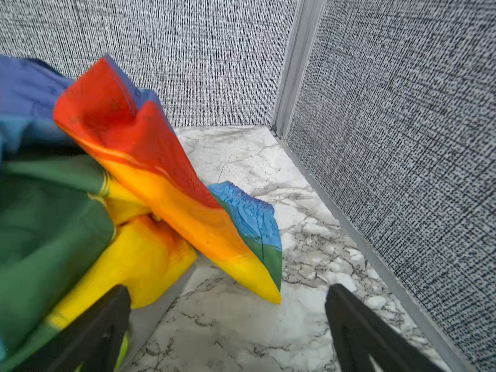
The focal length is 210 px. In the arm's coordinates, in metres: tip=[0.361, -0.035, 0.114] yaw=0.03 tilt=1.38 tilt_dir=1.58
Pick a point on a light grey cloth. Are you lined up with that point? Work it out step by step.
Light grey cloth: at (145, 316)
Where the gripper would land if it went straight down: (215, 367)
Offset right in the picture: about -0.058 m
Offset up in the picture: about 0.027 m
Picture right, in the arm's axes = (cos(yaw), sin(yaw)) = (cos(0.03), sin(0.03)) = (1.000, 0.030)
Picture up, in the arm's axes = (-sin(yaw), cos(yaw)) = (-0.030, 1.000)
Move = offset right * picture right + offset up * picture up = -0.058 * (1.000, 0.030) + 0.027 * (-0.030, 1.000) = (-0.059, 0.025) m
Goal = tip + move = (0.361, -0.035) + (-0.059, 0.025) = (0.302, -0.010) m
Length of the move = sqrt((-0.059)^2 + 0.025^2) = 0.064 m
Lined up (within 0.02 m)? 0.064 >= 0.02, so no
